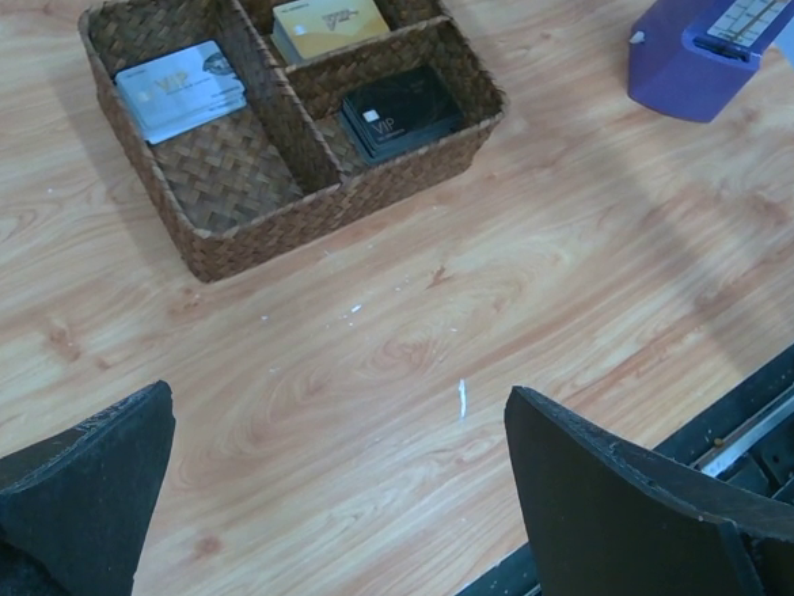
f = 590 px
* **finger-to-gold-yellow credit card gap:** 43.2 centimeters
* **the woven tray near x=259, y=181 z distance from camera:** 46.6 centimeters
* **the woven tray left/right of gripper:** left
